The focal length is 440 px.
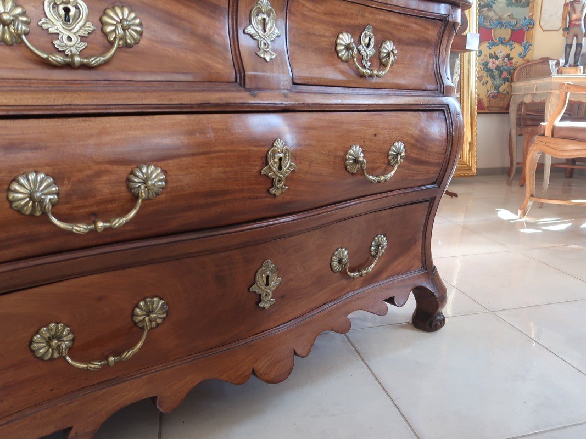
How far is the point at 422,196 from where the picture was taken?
1.18 meters

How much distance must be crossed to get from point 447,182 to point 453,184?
290 cm

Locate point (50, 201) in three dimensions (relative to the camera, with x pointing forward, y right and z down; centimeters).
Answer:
(62, -33, -3)

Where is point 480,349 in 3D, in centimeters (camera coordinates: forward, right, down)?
(128, 55, 38)

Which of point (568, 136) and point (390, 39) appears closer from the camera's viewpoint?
point (390, 39)

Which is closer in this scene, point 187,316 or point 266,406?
point 187,316

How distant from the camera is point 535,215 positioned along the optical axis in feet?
9.38

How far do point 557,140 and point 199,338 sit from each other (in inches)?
95.1

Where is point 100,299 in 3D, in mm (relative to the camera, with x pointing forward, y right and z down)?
(719, -310, 129)

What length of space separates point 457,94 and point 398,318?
2.96 metres

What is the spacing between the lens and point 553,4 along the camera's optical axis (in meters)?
3.91

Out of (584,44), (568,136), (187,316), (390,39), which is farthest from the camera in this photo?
(584,44)

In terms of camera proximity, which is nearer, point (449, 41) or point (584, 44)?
point (449, 41)

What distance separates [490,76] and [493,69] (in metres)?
0.06

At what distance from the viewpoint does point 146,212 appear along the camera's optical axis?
70 centimetres

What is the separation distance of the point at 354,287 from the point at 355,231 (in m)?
0.16

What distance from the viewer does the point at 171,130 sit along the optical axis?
27.5 inches

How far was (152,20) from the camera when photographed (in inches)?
26.4

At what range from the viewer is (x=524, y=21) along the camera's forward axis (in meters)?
3.96

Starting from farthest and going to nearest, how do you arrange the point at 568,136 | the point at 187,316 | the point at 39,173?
the point at 568,136
the point at 187,316
the point at 39,173

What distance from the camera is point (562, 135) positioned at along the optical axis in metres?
2.45

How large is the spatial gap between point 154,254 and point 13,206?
0.71 feet

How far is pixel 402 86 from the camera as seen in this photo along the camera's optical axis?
104 cm
